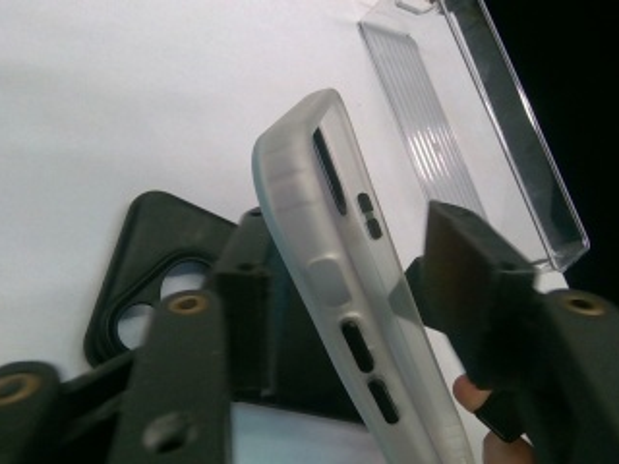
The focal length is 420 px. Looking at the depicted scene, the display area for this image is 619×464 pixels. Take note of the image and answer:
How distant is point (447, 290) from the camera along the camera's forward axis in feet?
0.318

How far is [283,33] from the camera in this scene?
29.3 centimetres

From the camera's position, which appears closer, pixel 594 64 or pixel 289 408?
pixel 289 408

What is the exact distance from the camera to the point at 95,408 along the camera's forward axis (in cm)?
6.4

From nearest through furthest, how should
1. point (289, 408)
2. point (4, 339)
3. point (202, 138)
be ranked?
1. point (4, 339)
2. point (289, 408)
3. point (202, 138)

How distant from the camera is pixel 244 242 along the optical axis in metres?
0.089

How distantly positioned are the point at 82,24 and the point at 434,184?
273mm

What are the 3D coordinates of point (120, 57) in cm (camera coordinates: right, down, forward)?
(-9.1, -8.5, 20.4)

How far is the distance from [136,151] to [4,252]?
6.9 centimetres

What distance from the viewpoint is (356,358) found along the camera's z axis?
0.089m

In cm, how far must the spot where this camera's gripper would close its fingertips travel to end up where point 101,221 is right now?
11.4

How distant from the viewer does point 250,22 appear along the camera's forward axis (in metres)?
0.274

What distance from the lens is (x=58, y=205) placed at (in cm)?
16.4

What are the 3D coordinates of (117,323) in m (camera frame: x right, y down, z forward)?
(-0.070, 0.033, 0.153)

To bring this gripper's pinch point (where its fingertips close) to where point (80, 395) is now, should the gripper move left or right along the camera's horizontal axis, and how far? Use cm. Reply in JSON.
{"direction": "left", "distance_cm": 4.6}

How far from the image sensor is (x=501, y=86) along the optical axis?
0.382 meters

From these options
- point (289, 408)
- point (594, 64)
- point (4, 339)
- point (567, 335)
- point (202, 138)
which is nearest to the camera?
point (567, 335)

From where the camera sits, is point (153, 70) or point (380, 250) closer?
point (380, 250)

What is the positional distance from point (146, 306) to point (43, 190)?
2.35 inches

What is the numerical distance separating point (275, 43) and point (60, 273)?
0.669 feet

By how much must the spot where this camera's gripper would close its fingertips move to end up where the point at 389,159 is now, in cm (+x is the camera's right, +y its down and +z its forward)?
(5.2, -5.9, 21.7)

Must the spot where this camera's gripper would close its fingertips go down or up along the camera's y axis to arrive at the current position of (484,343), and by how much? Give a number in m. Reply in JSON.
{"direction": "down", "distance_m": 0.020}

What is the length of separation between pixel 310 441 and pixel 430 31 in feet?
1.398

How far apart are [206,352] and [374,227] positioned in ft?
0.261

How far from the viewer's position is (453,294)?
0.094 metres

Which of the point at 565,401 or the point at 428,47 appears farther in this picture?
the point at 428,47

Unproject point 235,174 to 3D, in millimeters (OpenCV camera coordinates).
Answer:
(-40, -31, 226)
